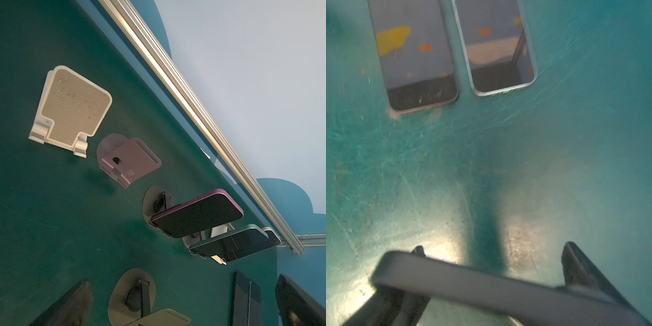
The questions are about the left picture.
Prompt: What is the Euclidean distance from the gripper fingertips to the white stand near [72, 107]?
A: 40 centimeters
B: 69 centimeters
C: 23 centimeters
Response: C

Prompt: Could you work out how far sideways the hand needs to shift to line up with the pink stand near [127, 159]?
A: left 8 centimeters
B: right 8 centimeters
Response: A

Prompt: How far in front of the tool tip does the pink stand near [127, 159] sit along the gripper's axis, ignoring sideways offset?
A: 10 centimeters
B: 20 centimeters
Response: B

